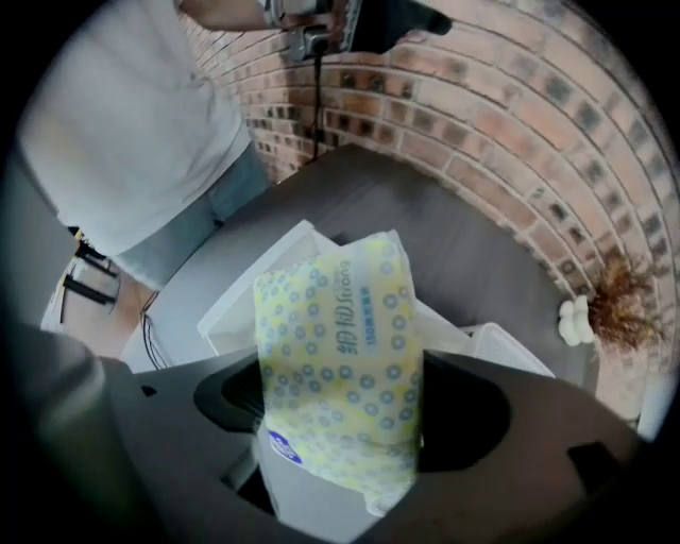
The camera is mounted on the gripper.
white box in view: yes
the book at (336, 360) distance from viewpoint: not in frame
